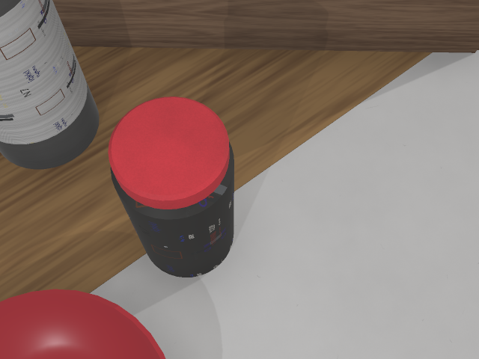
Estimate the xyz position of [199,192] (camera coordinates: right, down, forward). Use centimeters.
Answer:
(-2.0, 0.7, 24.8)

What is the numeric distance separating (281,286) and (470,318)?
137 mm

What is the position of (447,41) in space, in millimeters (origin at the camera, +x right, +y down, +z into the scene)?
(190, -126, 452)

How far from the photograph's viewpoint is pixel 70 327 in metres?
0.334

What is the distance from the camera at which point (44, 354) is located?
0.335 m

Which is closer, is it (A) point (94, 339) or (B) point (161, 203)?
(B) point (161, 203)

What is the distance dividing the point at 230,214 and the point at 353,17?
0.225m

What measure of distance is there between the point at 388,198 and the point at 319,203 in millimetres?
55

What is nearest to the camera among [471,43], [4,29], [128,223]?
[4,29]

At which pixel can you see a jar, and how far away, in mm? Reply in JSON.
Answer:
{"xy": [176, 182], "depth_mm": 247}

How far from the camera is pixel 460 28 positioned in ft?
1.433

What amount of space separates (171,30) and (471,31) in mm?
267

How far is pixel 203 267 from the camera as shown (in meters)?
0.346

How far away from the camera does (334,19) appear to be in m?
0.429

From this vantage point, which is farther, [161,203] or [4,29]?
[4,29]

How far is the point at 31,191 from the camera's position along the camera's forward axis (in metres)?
0.395

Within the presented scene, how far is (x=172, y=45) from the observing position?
461 millimetres

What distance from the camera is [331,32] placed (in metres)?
0.443
